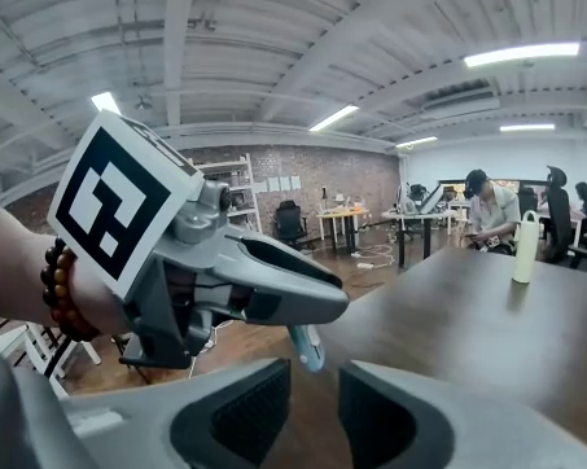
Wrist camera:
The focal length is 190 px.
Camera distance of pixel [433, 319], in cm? 33.8 cm.
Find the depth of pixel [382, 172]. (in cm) 546.3 cm.
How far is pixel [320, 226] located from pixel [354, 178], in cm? 167.0 cm.
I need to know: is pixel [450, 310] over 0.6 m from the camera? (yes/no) No.
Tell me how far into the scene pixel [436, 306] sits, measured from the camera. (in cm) 38.1 cm.
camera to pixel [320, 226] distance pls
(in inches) 183.6 in.
